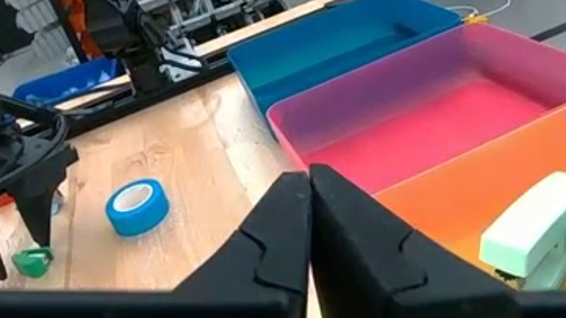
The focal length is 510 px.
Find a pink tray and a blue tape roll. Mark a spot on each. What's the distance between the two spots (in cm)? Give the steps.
Pink tray: at (411, 110), depth ≈ 55.6 cm
Blue tape roll: at (136, 207), depth ≈ 50.9 cm
Difference in the image plane ≈ 30.8 cm
Depth difference = 55.6 - 50.9 = 4.7 cm
Distance = √(difference in the image plane² + depth difference²) = √(30.8² + 4.7²) = 31.2 cm
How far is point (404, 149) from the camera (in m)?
0.500
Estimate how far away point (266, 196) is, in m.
0.086
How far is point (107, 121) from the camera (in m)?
0.771
